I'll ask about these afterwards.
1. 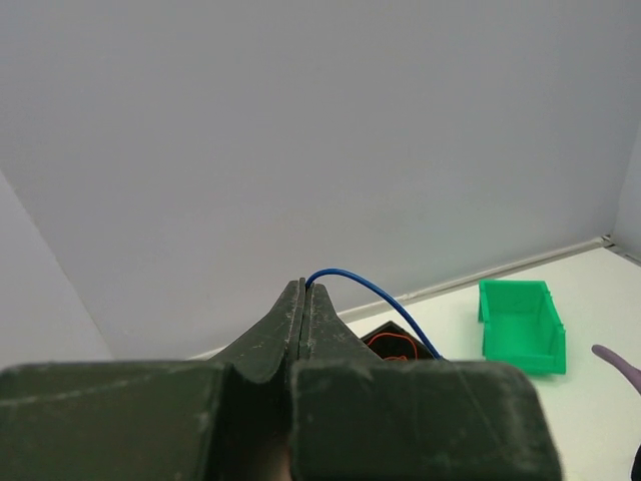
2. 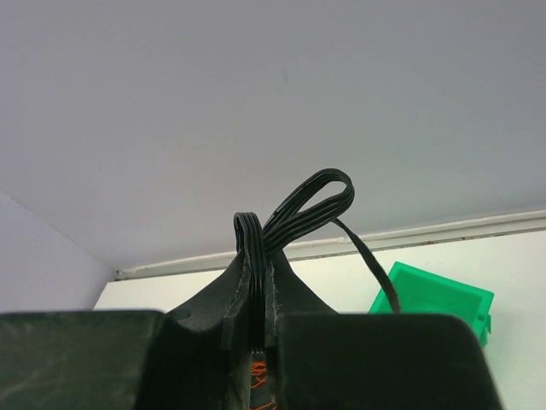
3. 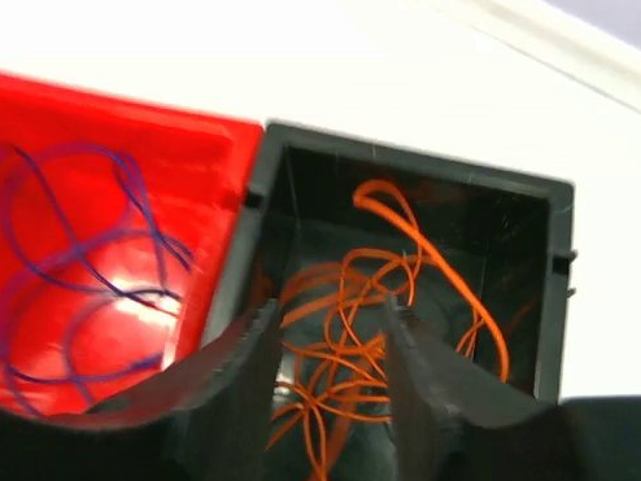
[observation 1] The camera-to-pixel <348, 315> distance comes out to 0.864m.
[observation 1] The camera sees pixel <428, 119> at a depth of 0.705m.
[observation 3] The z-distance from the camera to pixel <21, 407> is 0.238m.
